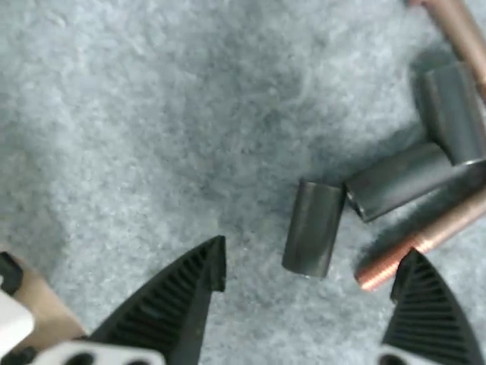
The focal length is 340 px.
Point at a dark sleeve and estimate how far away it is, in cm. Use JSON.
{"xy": [312, 226], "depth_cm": 12.2}
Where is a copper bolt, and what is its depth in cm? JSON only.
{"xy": [424, 240], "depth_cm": 12.4}
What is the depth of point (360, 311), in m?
0.13
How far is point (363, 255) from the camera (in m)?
0.13
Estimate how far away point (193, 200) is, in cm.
14.2
